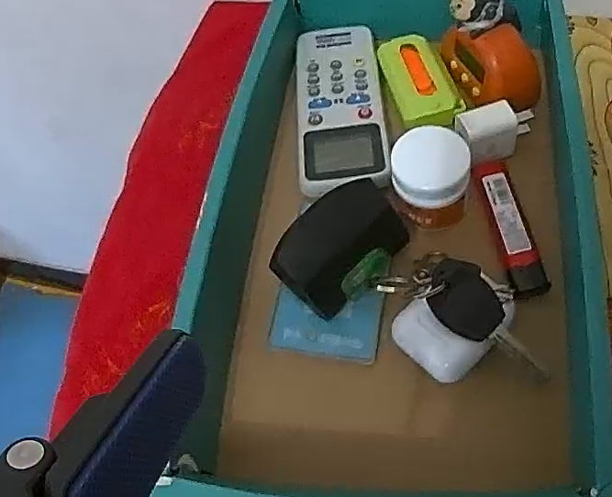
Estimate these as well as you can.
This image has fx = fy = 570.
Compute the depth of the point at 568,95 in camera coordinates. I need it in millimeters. 267 millimeters
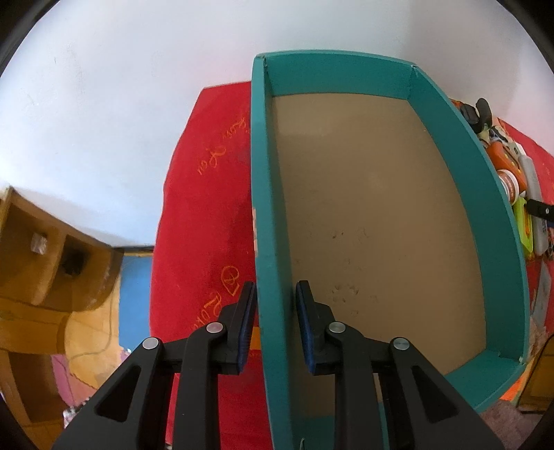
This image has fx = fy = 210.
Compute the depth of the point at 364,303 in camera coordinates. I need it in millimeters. 125 millimeters
